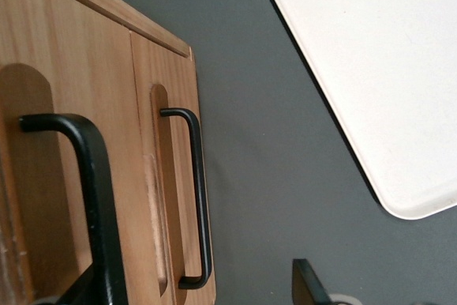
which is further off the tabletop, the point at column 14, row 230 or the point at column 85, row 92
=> point at column 14, row 230
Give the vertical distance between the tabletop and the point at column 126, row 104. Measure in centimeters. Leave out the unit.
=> 18.3
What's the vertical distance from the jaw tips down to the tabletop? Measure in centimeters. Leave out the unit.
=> 24.7
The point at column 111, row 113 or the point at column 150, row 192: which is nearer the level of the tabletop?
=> point at column 150, row 192
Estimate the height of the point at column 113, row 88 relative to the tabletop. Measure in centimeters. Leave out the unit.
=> 19.8
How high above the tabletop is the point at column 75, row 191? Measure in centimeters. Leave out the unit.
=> 25.2
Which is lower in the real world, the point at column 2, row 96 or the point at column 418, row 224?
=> point at column 418, row 224
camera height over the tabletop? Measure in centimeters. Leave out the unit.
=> 38.4
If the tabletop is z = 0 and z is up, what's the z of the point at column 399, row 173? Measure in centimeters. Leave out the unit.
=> 0.0
